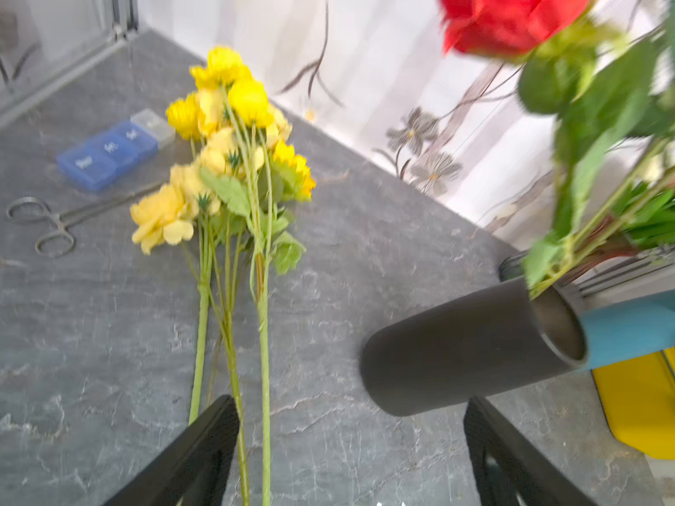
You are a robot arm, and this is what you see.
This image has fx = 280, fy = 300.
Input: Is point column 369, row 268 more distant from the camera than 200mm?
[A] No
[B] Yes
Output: [B]
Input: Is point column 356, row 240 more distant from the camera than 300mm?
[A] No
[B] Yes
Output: [B]
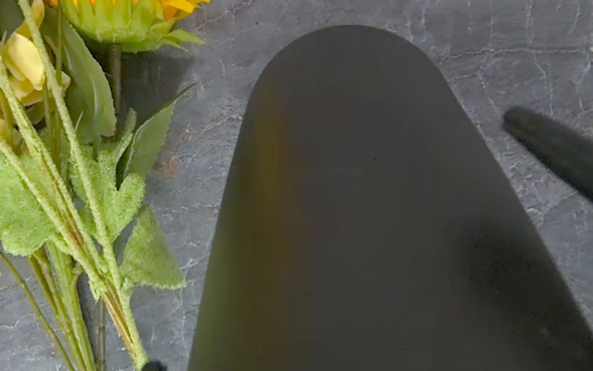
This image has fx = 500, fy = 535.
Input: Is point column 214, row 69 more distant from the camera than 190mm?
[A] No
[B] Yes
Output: [B]
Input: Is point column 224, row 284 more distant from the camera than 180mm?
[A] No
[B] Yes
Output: [A]
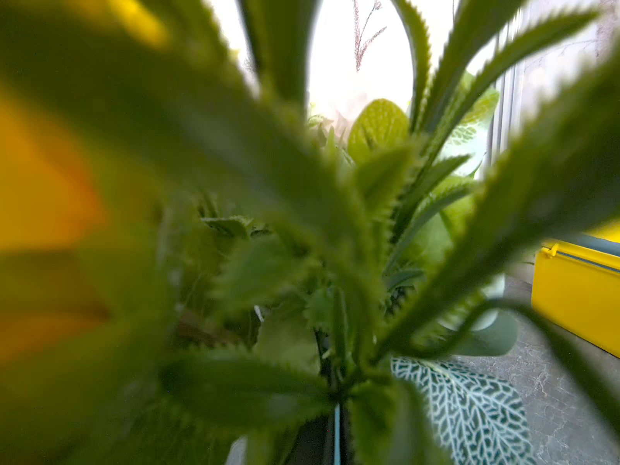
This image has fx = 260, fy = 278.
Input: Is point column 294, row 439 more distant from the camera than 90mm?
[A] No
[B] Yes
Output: [A]
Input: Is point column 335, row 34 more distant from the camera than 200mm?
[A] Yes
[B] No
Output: [A]
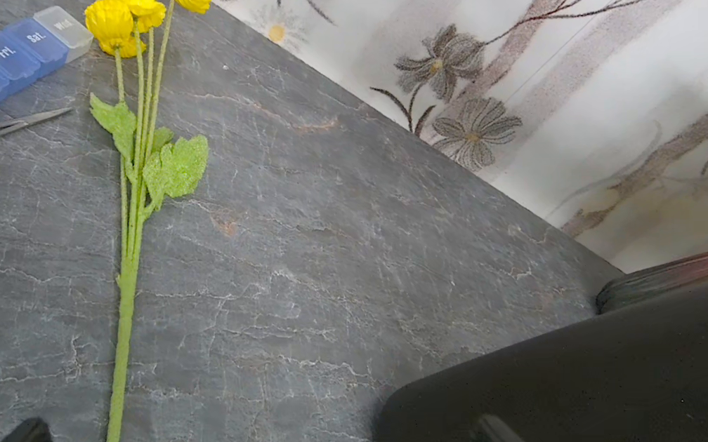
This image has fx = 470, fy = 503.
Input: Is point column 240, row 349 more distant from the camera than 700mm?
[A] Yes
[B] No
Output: [B]
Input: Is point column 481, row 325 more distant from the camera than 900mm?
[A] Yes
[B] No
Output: [B]
